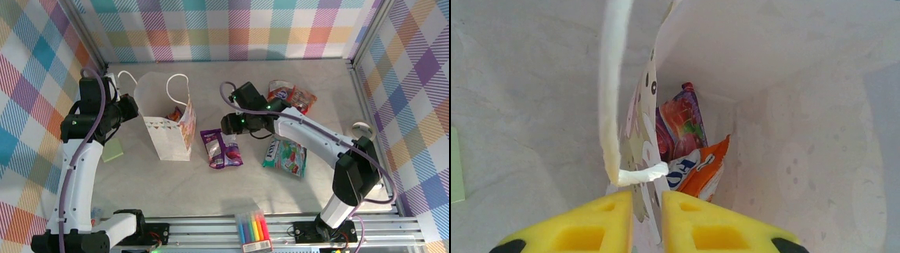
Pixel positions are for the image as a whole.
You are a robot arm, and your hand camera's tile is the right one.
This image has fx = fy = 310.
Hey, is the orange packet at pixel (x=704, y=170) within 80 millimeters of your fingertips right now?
No
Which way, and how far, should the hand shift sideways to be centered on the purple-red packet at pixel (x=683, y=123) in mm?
Close to 41 millimeters right.
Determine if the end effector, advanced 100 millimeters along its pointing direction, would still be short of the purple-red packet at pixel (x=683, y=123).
Yes
